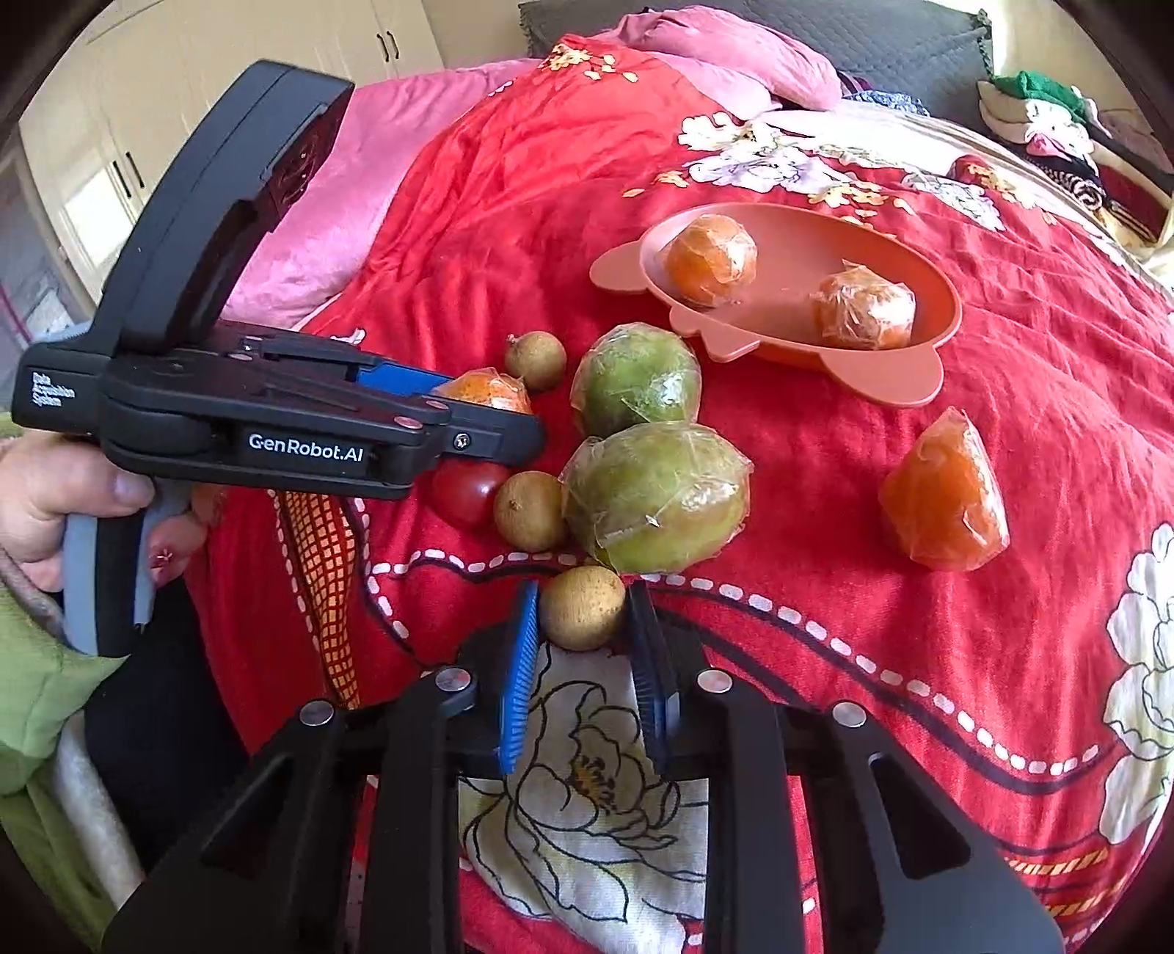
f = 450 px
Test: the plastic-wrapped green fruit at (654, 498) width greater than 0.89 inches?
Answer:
yes
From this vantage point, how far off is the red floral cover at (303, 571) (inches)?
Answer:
The depth is 5.9 inches.
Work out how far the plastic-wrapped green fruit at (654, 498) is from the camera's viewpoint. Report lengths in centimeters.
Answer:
Roughly 10.9 centimeters from the viewpoint.
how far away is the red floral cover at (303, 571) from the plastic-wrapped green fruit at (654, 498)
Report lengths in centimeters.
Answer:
It's about 13.7 centimeters.
